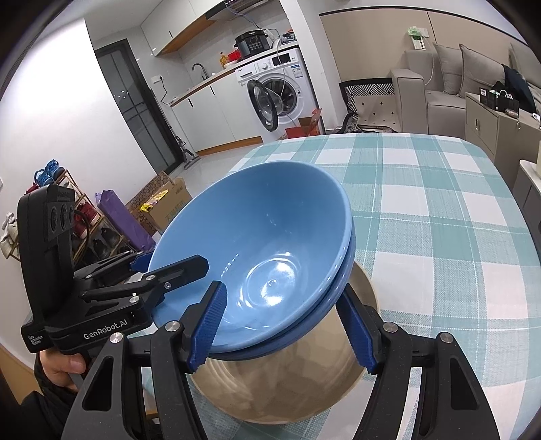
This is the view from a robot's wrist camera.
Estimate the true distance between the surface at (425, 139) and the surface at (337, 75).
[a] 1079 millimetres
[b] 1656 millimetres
b
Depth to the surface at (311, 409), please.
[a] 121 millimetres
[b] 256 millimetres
a
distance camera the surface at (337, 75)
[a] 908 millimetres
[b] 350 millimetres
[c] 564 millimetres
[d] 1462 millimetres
d
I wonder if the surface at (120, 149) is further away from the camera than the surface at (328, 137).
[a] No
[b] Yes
b
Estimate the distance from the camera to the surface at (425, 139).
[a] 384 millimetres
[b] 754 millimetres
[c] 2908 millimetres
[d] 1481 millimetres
a
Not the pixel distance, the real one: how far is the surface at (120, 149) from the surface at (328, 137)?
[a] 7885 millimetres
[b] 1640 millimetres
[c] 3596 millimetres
b
